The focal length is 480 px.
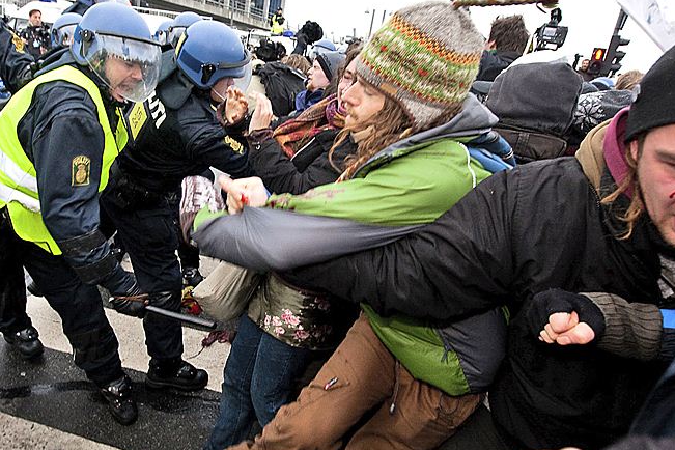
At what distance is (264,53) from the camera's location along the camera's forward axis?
23.4ft

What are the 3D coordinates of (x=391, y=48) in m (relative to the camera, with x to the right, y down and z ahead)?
(0.17, -0.56, 1.54)

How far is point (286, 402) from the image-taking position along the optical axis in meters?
2.02

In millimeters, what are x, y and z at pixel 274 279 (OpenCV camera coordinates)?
(-251, 212, 1888)

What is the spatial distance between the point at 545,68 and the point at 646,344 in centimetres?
167

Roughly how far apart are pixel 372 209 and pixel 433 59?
538 mm

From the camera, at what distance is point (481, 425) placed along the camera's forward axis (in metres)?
1.50

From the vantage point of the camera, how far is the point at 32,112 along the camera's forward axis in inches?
80.7

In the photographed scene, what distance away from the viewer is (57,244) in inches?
81.2

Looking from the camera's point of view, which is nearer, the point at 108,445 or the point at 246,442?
the point at 246,442

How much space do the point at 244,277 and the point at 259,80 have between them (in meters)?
3.55

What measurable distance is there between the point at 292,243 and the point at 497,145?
2.80 feet

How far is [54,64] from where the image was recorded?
2.30 m

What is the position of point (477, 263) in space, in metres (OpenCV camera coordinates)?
(0.34, 0.09, 1.23)

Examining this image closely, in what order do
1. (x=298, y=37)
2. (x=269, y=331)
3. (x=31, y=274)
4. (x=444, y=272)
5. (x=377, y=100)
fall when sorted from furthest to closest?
(x=298, y=37) → (x=31, y=274) → (x=269, y=331) → (x=377, y=100) → (x=444, y=272)

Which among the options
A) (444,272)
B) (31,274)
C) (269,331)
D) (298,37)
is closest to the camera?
(444,272)

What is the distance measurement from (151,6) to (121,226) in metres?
50.1

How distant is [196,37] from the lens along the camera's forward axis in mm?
2530

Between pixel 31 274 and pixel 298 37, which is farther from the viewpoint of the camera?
pixel 298 37

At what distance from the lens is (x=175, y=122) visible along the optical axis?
8.29 feet

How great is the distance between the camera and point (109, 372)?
254 cm

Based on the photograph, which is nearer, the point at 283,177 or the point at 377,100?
the point at 377,100

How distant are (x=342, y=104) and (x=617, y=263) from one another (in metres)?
1.00
